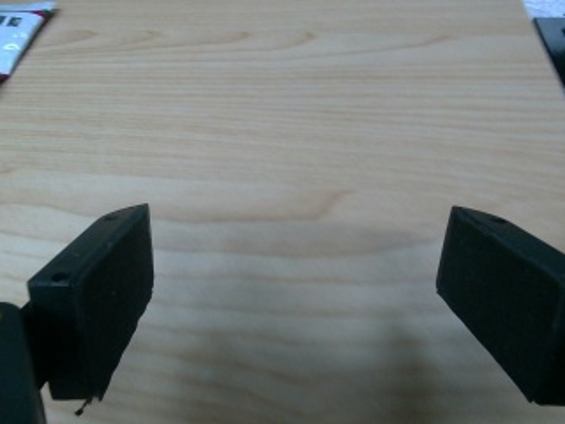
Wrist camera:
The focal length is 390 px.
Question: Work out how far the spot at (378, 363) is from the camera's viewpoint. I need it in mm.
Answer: 114

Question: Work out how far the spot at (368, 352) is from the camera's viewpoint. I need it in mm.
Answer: 116

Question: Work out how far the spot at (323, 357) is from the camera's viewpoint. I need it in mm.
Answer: 115

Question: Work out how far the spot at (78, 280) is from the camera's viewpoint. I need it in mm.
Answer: 62

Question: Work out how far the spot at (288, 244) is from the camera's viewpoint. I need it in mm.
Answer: 134

